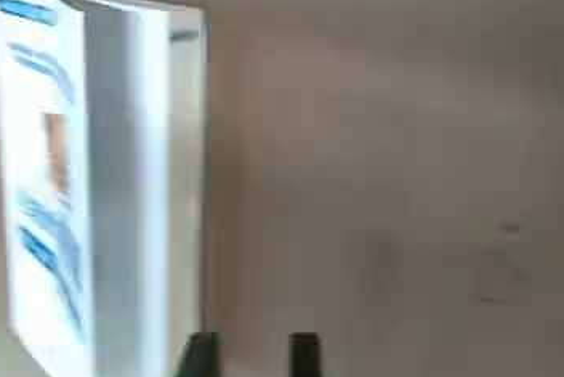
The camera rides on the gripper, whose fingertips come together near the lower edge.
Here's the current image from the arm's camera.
Current distance from fingertips to the book at (x=56, y=190)?
(a) 32.2 centimetres
(b) 21.2 centimetres
(c) 9.2 centimetres
(d) 13.9 centimetres
-> b
